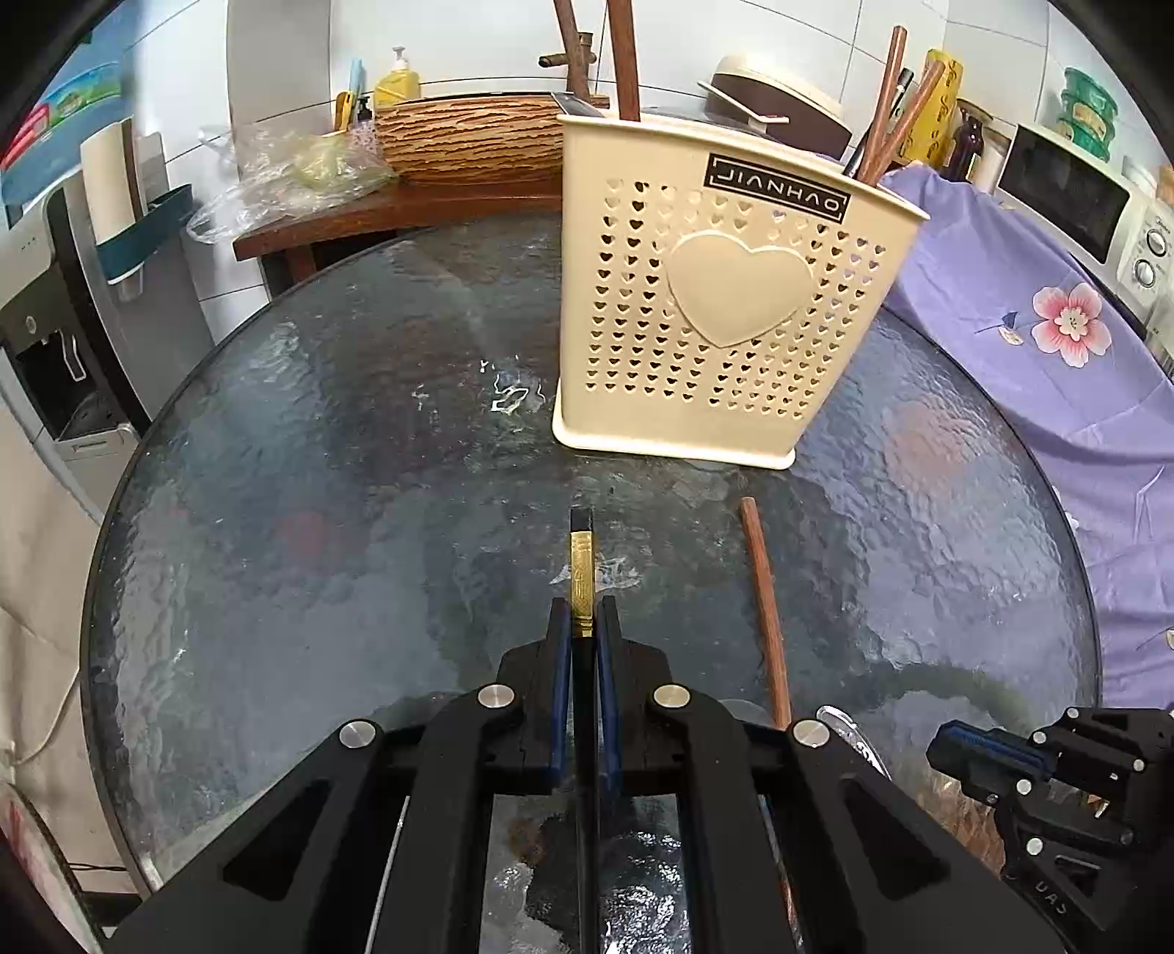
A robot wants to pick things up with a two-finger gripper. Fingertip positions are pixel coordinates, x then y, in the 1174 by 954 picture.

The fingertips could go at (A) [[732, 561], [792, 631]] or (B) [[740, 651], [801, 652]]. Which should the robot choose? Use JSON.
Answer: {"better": "B", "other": "slips"}

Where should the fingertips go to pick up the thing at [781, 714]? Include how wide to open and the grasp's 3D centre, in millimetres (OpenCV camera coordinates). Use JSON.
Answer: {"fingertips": [[734, 604], [791, 602]], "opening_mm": 28, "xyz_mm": [77, 47, 181]}

